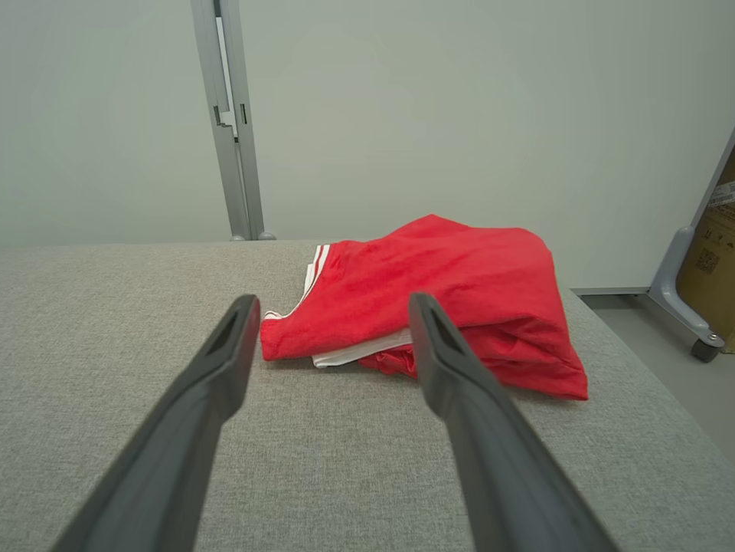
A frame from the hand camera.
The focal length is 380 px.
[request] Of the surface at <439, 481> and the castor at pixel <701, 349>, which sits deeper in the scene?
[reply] The castor at pixel <701, 349>
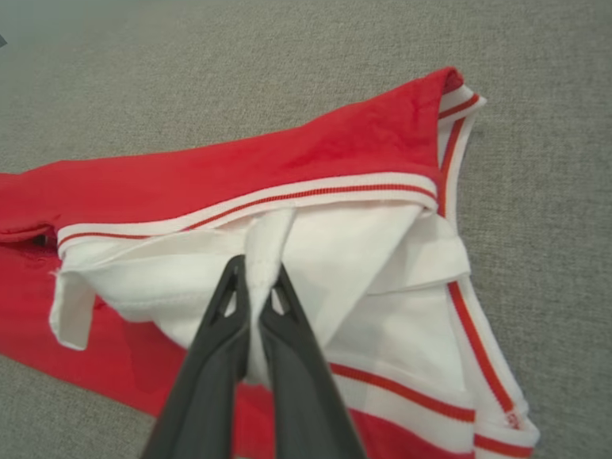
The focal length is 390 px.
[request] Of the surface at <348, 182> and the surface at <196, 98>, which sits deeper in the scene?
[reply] The surface at <196, 98>
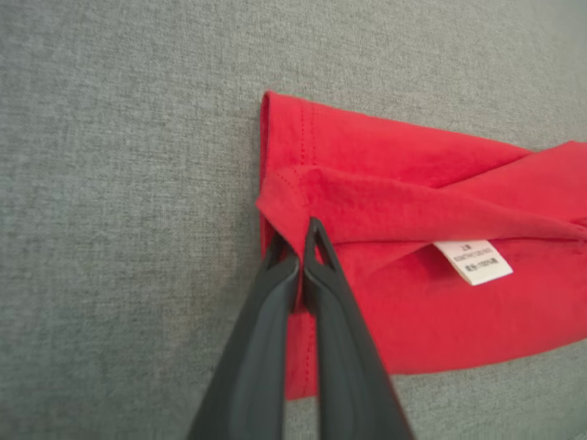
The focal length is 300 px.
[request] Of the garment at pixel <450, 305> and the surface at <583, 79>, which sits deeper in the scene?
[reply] The surface at <583, 79>
